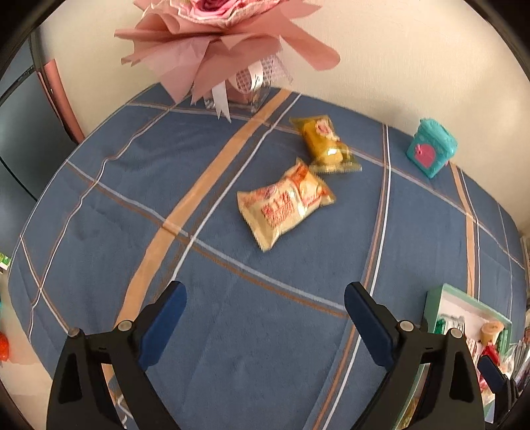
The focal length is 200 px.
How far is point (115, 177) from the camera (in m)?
0.253
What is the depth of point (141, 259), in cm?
19.6
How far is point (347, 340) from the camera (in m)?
0.166
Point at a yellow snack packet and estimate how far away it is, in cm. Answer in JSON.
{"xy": [271, 209], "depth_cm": 19.5}
